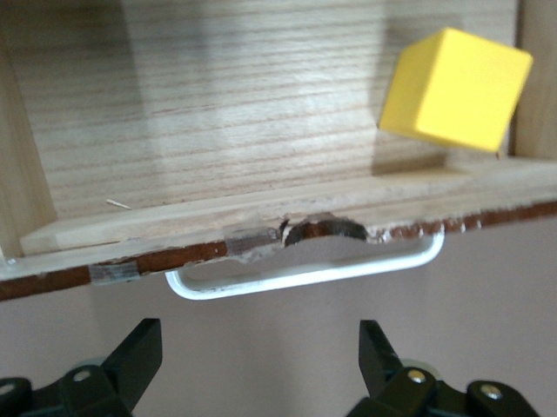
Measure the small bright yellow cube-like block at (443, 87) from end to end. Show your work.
Real span ≈ 6.6 cm
Edge pixels: (395, 72), (513, 109)
Apparent span = √((513 − 395)² + (109 − 72)²) = 124 px
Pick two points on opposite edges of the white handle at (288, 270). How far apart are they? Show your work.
Real span ≈ 16.3 cm
Edge pixels: (170, 286), (440, 251)
Apparent span = √((440 − 170)² + (286 − 251)²) = 272 px
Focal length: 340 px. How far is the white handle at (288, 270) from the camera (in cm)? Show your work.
Distance from the camera = focal length × real span / apparent span = 340 × 16.3 / 272 = 20.4 cm
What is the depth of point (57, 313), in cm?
32.9
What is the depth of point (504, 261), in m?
0.373
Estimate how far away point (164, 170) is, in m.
0.205
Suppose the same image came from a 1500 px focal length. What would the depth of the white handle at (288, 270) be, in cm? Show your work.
Distance from the camera = focal length × real span / apparent span = 1500 × 16.3 / 272 = 89.9 cm
